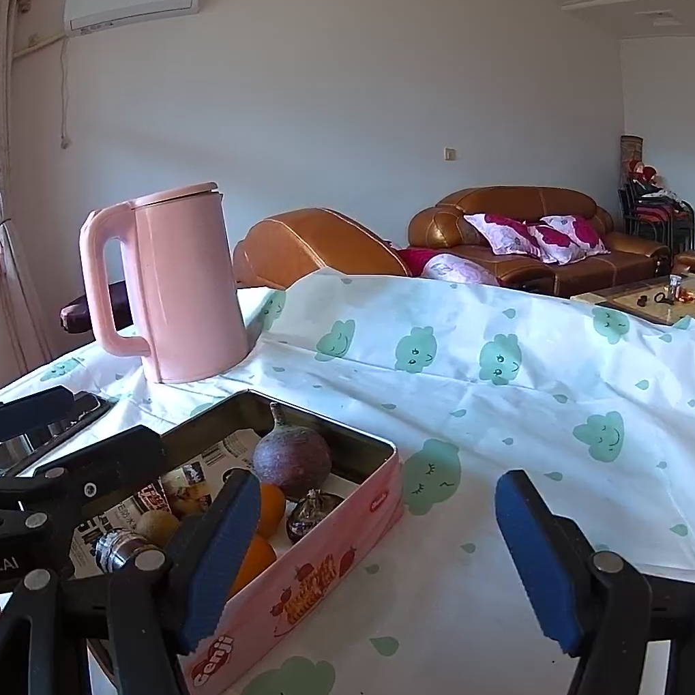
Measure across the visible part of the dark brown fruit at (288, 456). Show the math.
Physical span ≈ 4.8 cm
Opposite edges: (262, 438), (323, 481)
Span in the image = √((323 − 262)² + (481 − 438)²) = 75 px
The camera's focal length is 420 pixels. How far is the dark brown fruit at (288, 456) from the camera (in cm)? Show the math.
Depth = focal length × physical span ÷ span in the image = 420 × 4.8 ÷ 75 = 26.9 cm
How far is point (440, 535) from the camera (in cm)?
23.6
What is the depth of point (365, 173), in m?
2.507
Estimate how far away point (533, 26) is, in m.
2.602
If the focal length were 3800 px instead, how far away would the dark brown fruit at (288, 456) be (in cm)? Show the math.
Depth = focal length × physical span ÷ span in the image = 3800 × 4.8 ÷ 75 = 243.2 cm
